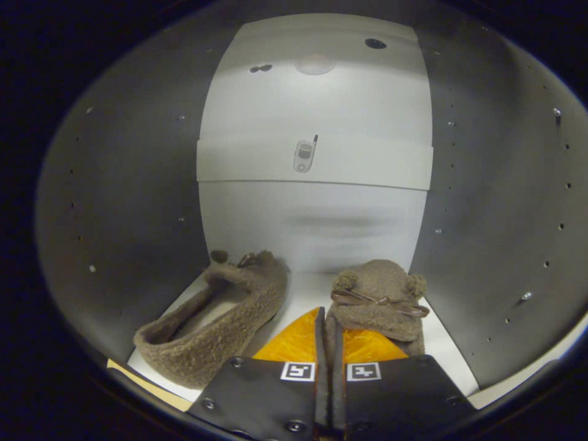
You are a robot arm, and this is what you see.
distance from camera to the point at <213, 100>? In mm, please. Roughly 239 mm.
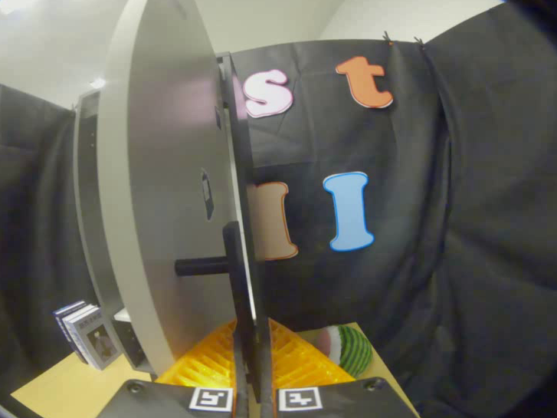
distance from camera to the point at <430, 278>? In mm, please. Roughly 815 mm.
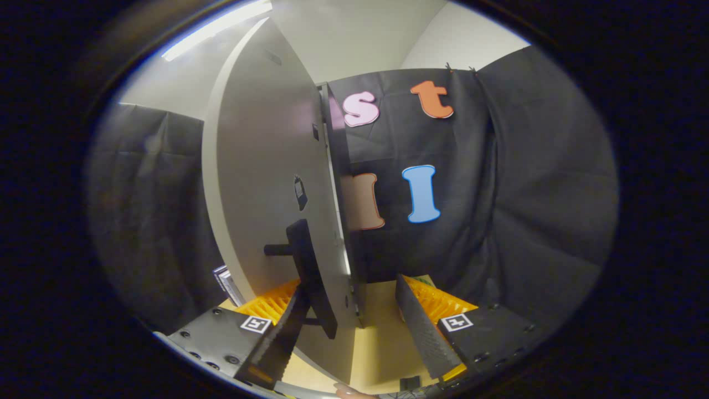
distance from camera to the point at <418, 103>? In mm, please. Roughly 703 mm.
